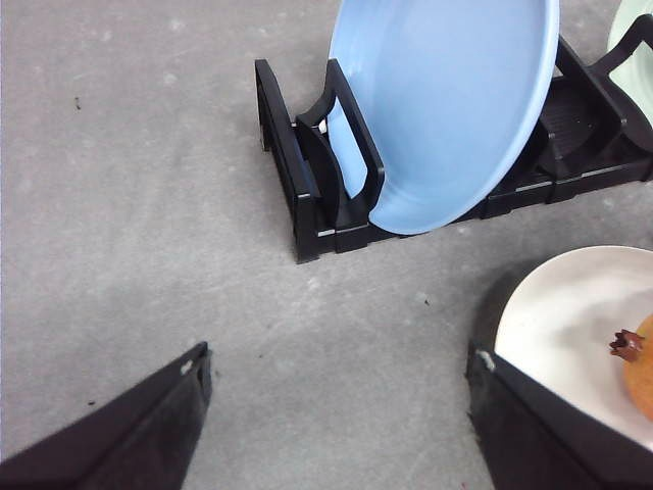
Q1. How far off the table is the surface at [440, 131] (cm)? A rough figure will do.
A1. about 8 cm

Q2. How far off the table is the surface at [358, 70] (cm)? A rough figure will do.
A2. about 5 cm

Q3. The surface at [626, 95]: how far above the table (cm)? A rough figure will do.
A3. about 4 cm

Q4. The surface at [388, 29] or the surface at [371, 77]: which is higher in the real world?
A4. the surface at [388, 29]

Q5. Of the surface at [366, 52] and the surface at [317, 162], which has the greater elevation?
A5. the surface at [366, 52]

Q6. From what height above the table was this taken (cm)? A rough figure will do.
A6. about 30 cm

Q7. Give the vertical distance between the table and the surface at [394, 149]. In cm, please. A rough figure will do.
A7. about 4 cm

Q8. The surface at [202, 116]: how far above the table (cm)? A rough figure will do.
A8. about 0 cm

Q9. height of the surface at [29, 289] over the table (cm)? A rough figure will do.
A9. about 0 cm

